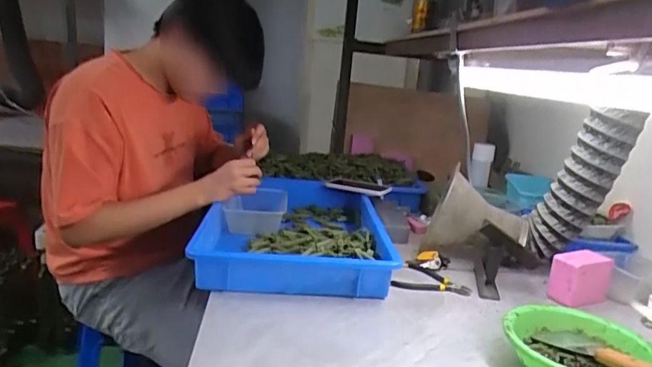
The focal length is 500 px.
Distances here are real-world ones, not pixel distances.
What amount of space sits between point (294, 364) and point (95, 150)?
2.256 feet

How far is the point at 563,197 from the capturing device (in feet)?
3.269

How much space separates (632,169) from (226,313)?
2.925ft

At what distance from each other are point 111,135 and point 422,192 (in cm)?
84.3

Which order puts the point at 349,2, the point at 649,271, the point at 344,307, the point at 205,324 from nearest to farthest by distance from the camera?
the point at 205,324 < the point at 344,307 < the point at 649,271 < the point at 349,2

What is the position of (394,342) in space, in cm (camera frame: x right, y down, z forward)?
(10.4, 24.2, 75.1)

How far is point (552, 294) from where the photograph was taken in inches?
37.13

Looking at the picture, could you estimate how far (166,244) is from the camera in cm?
114.8

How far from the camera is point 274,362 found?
670 millimetres

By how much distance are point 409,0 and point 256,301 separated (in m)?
1.343

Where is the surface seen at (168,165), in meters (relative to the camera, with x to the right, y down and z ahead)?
(-0.405, -0.046, 1.291)

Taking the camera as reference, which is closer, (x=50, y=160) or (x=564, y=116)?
(x=50, y=160)

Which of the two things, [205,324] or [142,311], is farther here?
[142,311]

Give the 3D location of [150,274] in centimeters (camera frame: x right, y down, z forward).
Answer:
(-40.9, 21.2, 116.7)

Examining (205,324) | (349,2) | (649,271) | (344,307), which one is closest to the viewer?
(205,324)

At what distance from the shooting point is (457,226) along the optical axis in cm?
106.5

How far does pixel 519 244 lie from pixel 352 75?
82.5 centimetres

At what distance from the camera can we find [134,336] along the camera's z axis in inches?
44.09

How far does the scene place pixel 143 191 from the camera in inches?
52.19

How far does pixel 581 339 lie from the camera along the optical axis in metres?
0.756

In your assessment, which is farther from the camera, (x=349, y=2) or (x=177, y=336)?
(x=349, y=2)

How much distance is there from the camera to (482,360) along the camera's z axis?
2.384ft

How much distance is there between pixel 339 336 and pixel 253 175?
50.8 centimetres
